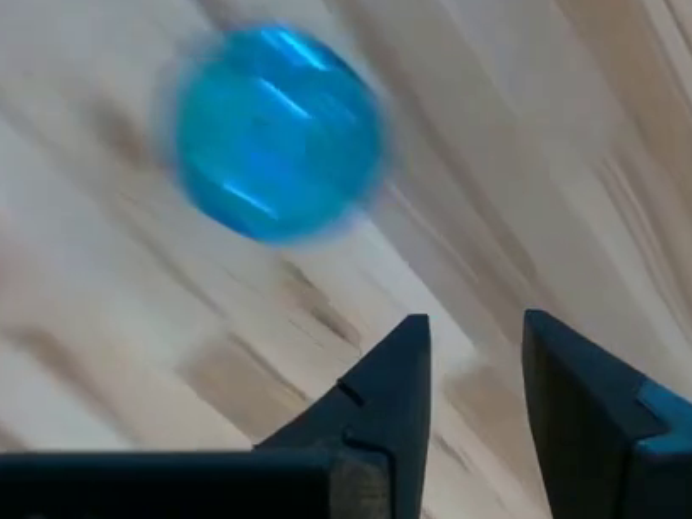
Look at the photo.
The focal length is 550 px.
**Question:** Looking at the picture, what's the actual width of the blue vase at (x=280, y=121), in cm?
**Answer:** Just about 6.7 cm.

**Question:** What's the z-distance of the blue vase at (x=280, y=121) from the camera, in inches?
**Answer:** That's 6.7 in.

